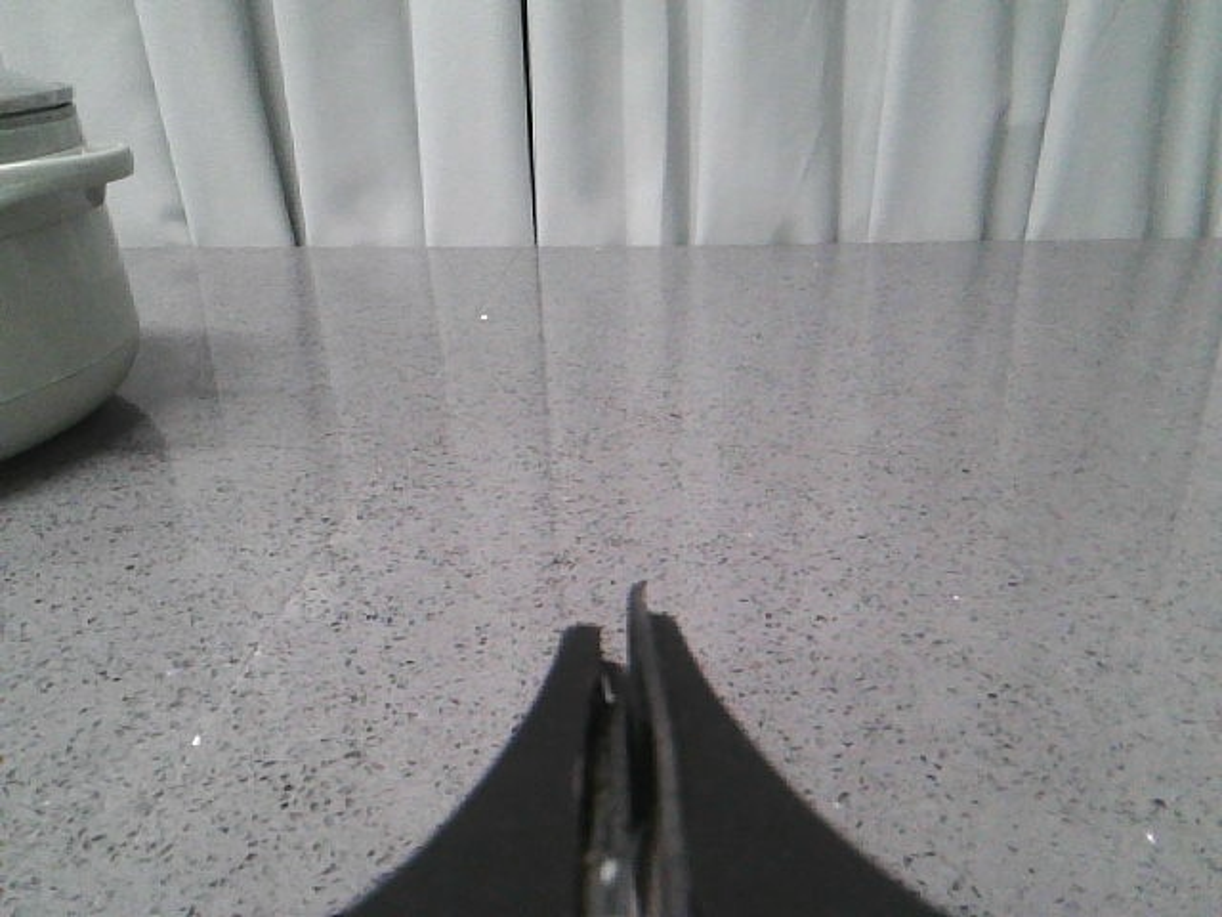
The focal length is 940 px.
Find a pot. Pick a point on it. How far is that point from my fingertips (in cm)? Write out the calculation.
Where the fingertips would meet: at (629, 694), depth ≈ 11.7 cm
Pot: at (69, 329), depth ≈ 38.4 cm
Forward = object depth - fingertip depth = 38.4 - 11.7 = 26.7 cm
Right of the fingertips ≈ -21.9 cm
Down from the fingertips ≈ -7.5 cm
Distance = √(forward² + right² + down²) = √(26.7² + (-21.9)² + (-7.5)²) = 35.3 cm
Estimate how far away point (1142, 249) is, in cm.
70.7
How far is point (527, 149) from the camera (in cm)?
73.8
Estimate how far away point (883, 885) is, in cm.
6.4
